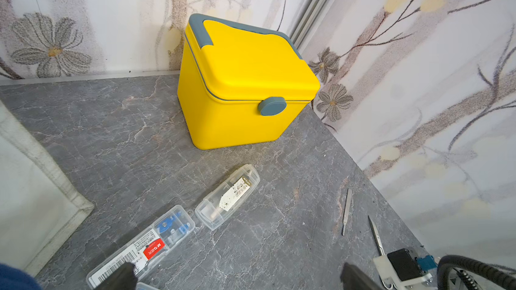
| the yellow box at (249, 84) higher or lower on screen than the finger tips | higher |
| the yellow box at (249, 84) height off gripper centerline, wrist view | 4.5 cm up |
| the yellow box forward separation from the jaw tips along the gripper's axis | 22.3 cm |
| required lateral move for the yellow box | right |
